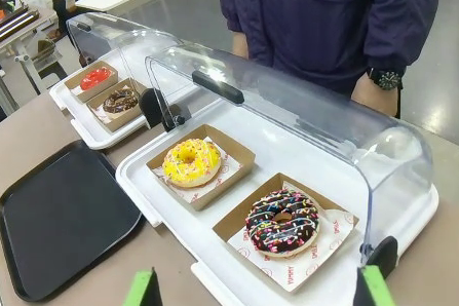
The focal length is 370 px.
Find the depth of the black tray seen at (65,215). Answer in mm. 623 millimeters
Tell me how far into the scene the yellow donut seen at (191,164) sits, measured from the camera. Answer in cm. 56.5 centimeters
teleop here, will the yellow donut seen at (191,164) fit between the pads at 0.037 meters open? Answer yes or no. No
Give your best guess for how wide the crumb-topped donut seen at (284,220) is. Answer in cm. 9.0 centimeters
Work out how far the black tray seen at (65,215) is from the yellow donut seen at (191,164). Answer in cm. 26.3 centimeters
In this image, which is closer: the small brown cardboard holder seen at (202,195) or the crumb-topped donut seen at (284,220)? The crumb-topped donut
